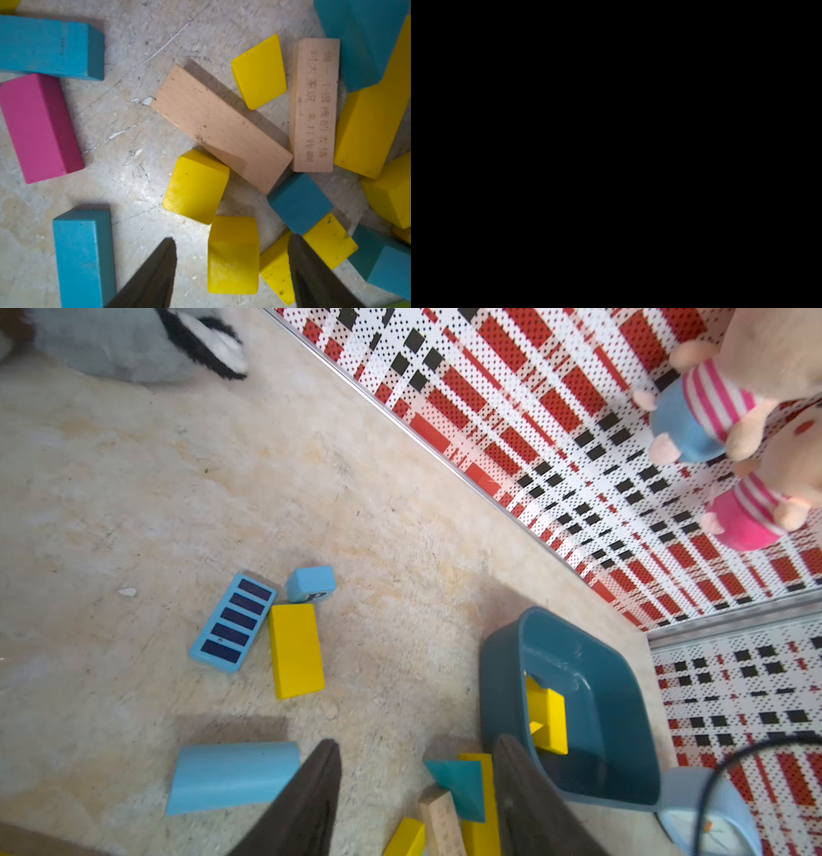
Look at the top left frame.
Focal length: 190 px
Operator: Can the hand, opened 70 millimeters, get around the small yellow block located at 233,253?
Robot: Yes
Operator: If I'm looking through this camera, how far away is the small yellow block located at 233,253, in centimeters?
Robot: It's roughly 10.8 centimeters from the lens.
